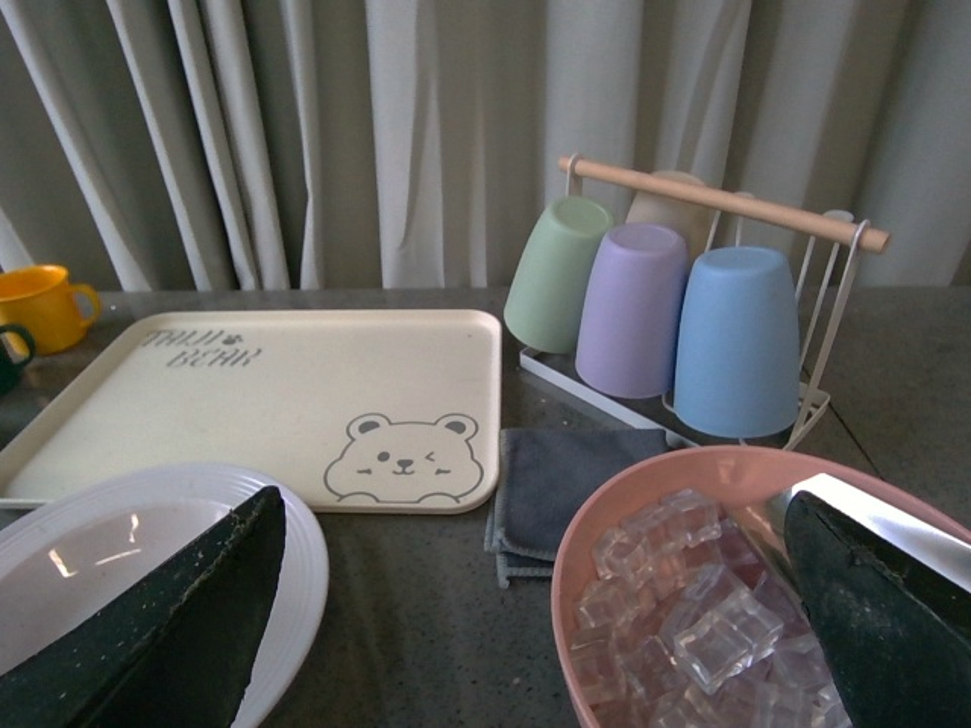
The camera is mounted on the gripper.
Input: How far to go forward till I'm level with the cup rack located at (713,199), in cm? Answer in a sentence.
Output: The remaining forward travel before the fingers are even with the cup rack located at (713,199) is 36.7 centimetres.
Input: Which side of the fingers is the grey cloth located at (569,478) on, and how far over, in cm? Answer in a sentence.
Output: To be in line with the grey cloth located at (569,478), the fingertips should slide 4.9 centimetres right.
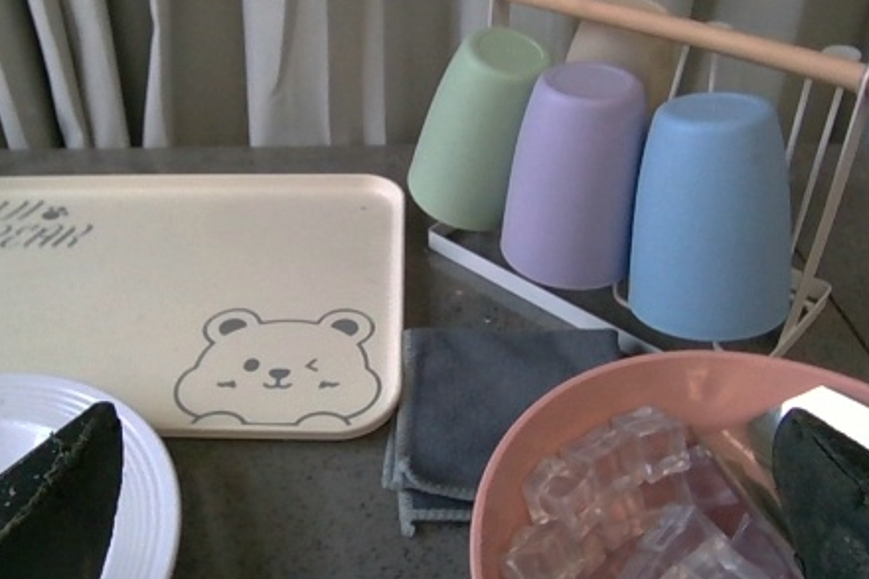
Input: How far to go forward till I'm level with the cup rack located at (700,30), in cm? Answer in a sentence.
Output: The remaining forward travel before the fingers are even with the cup rack located at (700,30) is 36.0 centimetres.
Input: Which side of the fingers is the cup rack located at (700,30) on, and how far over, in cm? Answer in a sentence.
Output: To be in line with the cup rack located at (700,30), the fingertips should slide 16.5 centimetres right.
